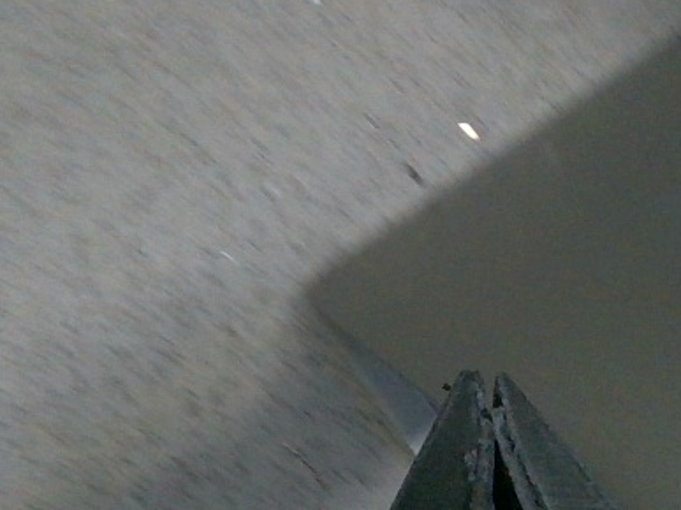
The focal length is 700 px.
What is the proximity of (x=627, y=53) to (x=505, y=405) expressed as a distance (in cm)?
24.4

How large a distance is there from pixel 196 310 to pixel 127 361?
0.03m

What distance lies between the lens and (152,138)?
0.895 feet

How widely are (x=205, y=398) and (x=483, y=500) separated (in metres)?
0.18

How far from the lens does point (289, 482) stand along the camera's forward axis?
0.23m

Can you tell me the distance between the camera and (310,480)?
0.23m

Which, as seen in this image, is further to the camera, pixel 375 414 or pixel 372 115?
pixel 372 115

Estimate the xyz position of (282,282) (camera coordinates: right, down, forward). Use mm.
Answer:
(-20, 10, 252)

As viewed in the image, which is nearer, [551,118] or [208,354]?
[208,354]

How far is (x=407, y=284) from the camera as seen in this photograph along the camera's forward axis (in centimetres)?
24.8

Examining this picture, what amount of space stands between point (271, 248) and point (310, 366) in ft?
0.15

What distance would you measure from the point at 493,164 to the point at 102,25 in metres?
0.17

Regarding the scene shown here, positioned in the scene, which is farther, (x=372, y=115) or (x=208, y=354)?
(x=372, y=115)

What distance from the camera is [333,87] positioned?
280mm

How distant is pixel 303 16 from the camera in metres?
0.29

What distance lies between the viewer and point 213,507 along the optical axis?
0.744 feet

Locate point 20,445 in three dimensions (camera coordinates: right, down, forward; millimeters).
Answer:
(-103, 62, 235)

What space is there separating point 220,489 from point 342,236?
0.10 metres

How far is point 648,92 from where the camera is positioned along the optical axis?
10.85 inches

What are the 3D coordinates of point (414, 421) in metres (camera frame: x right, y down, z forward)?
(0.025, 0.056, 0.232)

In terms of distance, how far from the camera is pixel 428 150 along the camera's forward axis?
0.27 meters
